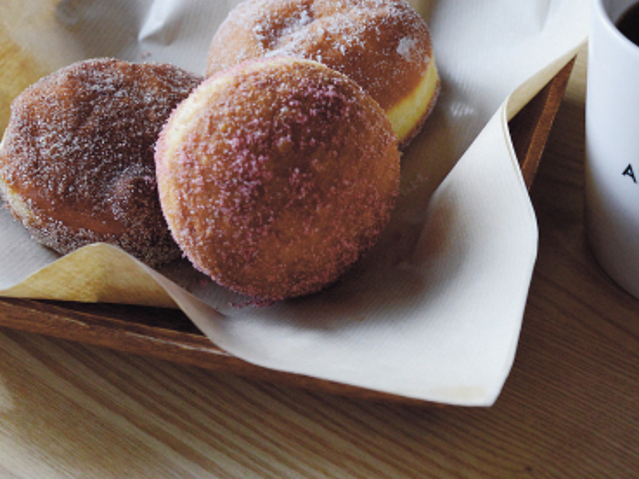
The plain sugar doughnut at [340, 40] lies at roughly 0.440 metres from the camera.
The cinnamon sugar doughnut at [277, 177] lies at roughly 0.364 metres from the camera.
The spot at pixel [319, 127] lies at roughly 0.371 metres from the camera.
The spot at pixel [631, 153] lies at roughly 0.352 metres from the camera.
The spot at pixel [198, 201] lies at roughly 0.367 metres from the camera.
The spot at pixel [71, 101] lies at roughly 0.421 metres from the camera.
